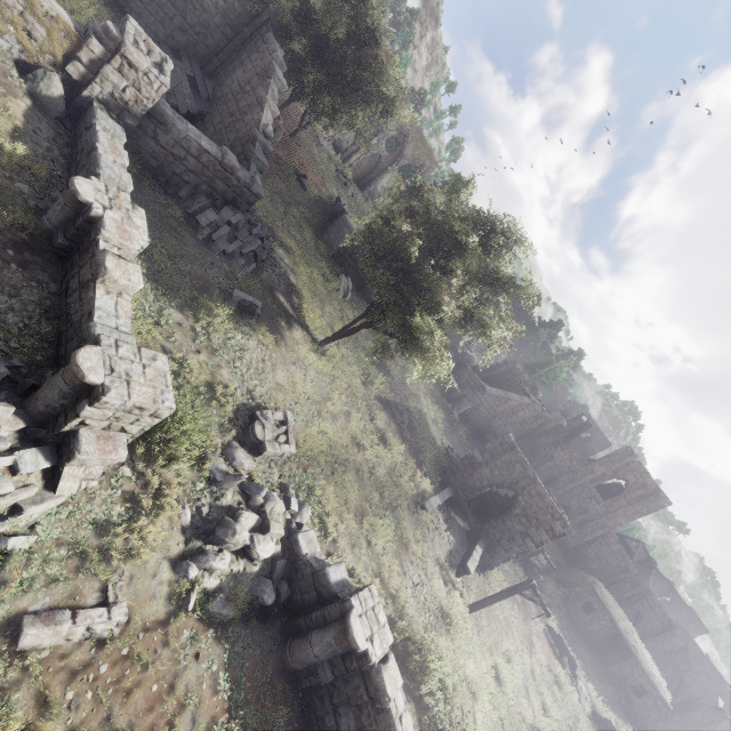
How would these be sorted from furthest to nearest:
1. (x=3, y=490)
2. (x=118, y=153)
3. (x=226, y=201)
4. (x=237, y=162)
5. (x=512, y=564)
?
(x=512, y=564)
(x=226, y=201)
(x=237, y=162)
(x=118, y=153)
(x=3, y=490)

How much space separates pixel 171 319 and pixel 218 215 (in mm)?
6029

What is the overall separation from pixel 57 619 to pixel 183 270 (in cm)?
955

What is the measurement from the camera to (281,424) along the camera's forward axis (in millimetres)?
11531

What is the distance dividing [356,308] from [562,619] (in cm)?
2791

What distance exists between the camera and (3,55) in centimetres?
920

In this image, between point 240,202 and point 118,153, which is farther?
point 240,202

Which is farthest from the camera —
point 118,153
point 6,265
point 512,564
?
point 512,564

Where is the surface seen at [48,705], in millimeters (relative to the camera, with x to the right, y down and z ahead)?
(-4312, 4623, 4973)

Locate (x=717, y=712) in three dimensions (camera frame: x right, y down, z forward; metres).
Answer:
(29.06, 28.59, 30.14)

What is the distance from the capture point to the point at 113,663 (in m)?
5.76

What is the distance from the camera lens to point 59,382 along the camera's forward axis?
5918mm

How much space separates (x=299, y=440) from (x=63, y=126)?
37.1 feet

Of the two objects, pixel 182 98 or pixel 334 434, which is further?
pixel 182 98

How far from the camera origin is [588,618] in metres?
28.3

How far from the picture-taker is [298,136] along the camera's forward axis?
1236 inches

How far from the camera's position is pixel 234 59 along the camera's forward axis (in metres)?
17.6

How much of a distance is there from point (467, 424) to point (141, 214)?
33.3m

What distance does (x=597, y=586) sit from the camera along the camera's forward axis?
29.2 m

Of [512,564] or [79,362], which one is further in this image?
[512,564]

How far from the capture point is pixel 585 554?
35.9 m

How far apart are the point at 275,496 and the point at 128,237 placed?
719 centimetres

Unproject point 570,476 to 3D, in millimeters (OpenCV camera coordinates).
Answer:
(20912, 11359, 37281)
